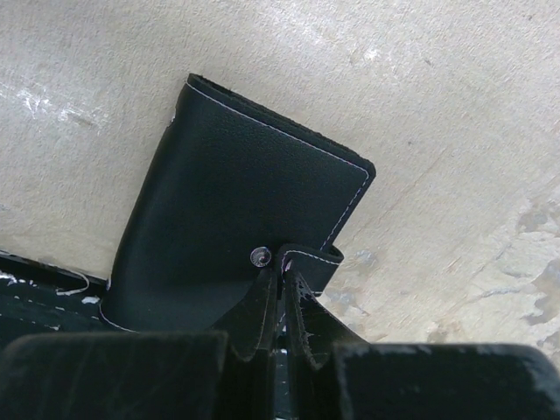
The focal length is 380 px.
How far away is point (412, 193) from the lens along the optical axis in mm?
169

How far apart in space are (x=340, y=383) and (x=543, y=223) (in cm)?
20.2

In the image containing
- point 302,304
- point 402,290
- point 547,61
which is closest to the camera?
point 302,304

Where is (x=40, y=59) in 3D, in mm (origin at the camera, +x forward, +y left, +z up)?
(126, 78, 49)

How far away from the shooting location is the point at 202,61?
133mm

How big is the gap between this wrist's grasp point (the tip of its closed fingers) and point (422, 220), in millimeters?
74

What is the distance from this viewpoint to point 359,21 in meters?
0.135

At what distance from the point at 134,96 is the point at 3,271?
9.0 centimetres

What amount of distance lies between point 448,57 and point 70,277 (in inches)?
6.96

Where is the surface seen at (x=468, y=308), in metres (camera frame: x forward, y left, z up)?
(0.204, -0.103, -0.054)

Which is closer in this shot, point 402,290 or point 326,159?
point 326,159

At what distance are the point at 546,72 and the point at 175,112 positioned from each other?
5.87 inches

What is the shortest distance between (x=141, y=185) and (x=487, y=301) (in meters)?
0.187

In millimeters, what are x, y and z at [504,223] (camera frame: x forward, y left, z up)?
(183, -110, -7)

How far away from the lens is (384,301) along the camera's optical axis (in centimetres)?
19.3

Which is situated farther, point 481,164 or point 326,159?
point 481,164

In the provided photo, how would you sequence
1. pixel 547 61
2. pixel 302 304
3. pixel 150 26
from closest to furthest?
1. pixel 302 304
2. pixel 150 26
3. pixel 547 61

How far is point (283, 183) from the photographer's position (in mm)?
142

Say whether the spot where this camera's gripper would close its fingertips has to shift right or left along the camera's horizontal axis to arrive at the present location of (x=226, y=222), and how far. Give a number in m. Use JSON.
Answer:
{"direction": "left", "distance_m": 0.022}

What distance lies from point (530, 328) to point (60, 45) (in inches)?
10.61

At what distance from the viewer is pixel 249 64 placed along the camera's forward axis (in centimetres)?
13.6

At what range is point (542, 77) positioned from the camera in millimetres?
154

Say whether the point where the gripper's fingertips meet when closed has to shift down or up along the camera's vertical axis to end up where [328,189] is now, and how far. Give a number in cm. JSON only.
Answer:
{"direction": "up", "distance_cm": 3.6}

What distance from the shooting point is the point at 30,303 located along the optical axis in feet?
0.525

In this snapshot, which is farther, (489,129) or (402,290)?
(402,290)

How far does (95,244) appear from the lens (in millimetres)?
157

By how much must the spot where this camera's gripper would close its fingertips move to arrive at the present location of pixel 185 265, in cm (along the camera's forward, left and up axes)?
(0.2, 3.8, 0.6)
